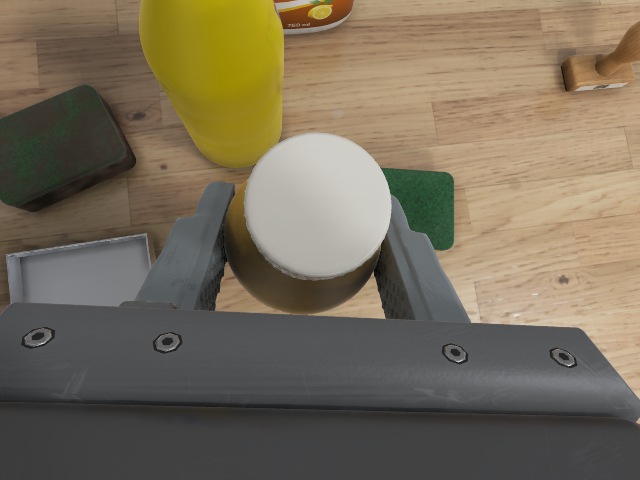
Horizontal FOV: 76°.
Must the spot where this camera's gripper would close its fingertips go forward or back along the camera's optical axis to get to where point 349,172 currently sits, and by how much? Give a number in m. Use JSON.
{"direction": "back", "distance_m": 0.076}

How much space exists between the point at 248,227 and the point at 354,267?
2.4 centimetres

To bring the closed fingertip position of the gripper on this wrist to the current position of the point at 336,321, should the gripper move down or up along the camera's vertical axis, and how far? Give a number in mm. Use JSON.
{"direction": "down", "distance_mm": 28}

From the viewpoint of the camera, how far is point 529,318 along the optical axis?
1.185ft

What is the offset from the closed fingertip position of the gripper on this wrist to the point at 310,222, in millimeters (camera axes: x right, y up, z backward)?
(5, -8, 78)

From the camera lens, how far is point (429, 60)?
1.247 ft

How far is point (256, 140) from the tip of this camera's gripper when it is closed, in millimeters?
154

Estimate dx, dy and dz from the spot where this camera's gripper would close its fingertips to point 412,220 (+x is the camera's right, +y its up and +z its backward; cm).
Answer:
(8.1, 0.4, -16.4)

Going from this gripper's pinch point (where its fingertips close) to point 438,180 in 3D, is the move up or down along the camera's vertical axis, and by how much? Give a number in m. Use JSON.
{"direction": "up", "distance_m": 0.037}

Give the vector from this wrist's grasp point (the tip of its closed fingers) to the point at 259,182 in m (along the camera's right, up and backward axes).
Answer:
(-0.006, 0.000, 0.078)

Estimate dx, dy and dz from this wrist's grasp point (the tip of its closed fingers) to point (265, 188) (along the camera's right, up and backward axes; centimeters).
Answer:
(-0.4, -0.1, 7.8)

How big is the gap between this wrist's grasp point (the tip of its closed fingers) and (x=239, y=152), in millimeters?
164

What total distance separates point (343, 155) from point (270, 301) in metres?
0.059

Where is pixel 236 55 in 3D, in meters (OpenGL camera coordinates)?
(-0.041, 0.091, -0.201)

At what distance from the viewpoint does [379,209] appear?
8.7cm

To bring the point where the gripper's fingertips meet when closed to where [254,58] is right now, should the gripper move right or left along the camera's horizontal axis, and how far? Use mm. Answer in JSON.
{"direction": "left", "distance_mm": 27}

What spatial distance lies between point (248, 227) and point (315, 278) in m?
0.018

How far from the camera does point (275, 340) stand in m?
0.072

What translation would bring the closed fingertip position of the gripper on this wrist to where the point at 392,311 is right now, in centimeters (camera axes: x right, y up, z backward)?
(2.8, -3.3, 4.4)

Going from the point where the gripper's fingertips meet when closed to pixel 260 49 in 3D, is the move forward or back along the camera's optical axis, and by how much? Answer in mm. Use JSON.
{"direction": "forward", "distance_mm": 46}
